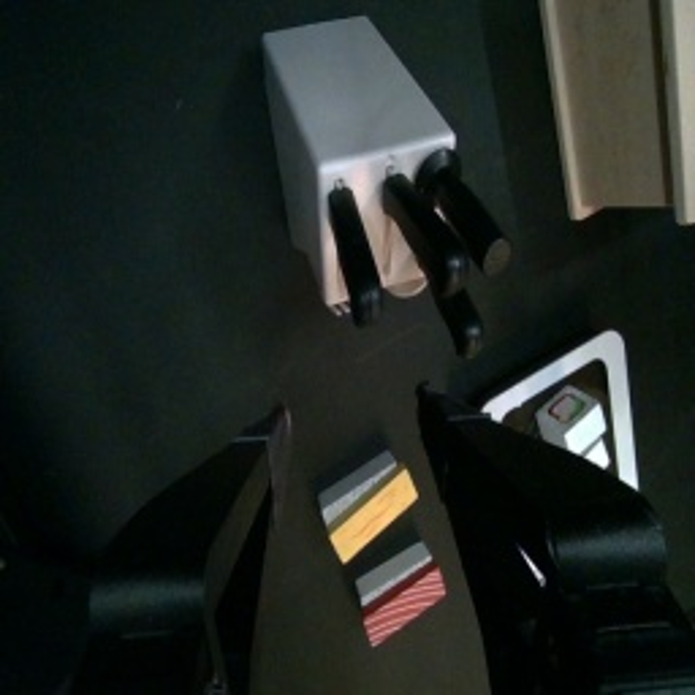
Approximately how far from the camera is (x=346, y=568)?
1.240ft

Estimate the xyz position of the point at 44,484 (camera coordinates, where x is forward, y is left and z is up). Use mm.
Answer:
(310, 223, -74)

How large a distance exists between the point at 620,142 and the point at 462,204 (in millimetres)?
204

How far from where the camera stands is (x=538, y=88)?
337mm

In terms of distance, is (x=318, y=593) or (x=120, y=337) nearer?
(x=120, y=337)

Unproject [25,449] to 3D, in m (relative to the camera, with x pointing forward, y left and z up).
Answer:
(0.303, 0.232, -0.053)

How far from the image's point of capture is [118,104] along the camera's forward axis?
277mm

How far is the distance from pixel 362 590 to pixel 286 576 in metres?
0.067

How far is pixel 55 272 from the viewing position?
28.7cm

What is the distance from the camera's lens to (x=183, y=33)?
0.910 ft

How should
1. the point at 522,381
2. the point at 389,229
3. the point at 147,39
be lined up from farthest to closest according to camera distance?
the point at 522,381, the point at 147,39, the point at 389,229

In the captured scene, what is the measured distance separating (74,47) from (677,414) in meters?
0.568

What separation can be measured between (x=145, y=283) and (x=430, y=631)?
346 millimetres

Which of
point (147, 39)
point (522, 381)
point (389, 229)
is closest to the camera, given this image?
point (389, 229)

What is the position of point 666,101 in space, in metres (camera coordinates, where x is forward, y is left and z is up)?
(0.261, -0.197, 0.116)

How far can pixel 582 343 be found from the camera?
1.173 feet

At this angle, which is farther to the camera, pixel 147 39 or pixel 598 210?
pixel 598 210

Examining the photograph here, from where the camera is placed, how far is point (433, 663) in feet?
1.372

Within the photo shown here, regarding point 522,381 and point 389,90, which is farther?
point 522,381

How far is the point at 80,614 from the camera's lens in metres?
0.310

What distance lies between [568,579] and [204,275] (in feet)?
0.932

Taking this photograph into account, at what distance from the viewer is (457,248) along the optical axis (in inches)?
6.62

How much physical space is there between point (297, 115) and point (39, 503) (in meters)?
0.284
